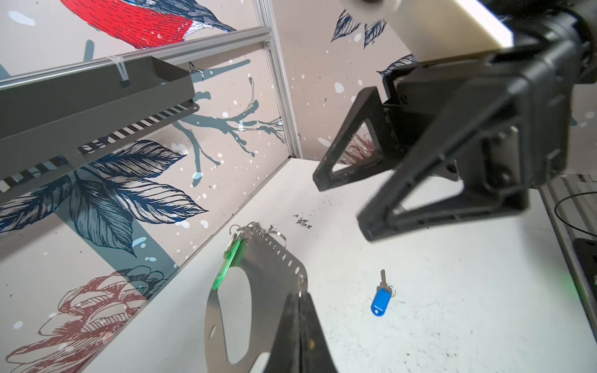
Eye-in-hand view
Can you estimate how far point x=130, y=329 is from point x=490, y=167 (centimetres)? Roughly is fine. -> Approx. 62 centimetres.
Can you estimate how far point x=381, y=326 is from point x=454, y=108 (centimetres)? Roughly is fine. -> Approx. 36 centimetres.
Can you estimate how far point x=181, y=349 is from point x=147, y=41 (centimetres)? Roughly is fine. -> Approx. 57 centimetres.
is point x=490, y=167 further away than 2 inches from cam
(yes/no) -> Yes.
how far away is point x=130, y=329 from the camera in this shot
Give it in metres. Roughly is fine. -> Approx. 0.43 metres.
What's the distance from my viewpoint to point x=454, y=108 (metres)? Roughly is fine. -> Approx. 0.09 metres.
